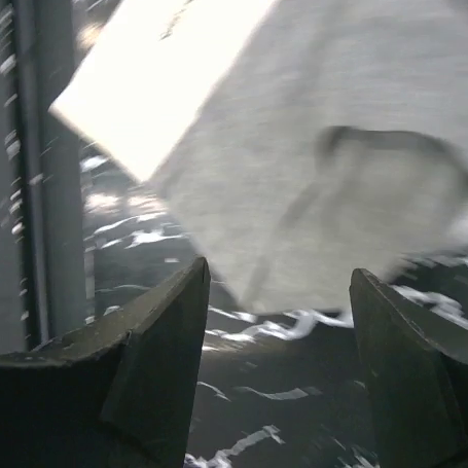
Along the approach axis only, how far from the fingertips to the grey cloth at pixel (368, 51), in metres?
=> Roughly 0.151 meters.
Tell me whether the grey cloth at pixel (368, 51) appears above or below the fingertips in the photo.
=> Above.
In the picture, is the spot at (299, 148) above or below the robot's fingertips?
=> Above.
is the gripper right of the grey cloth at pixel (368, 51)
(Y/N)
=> N
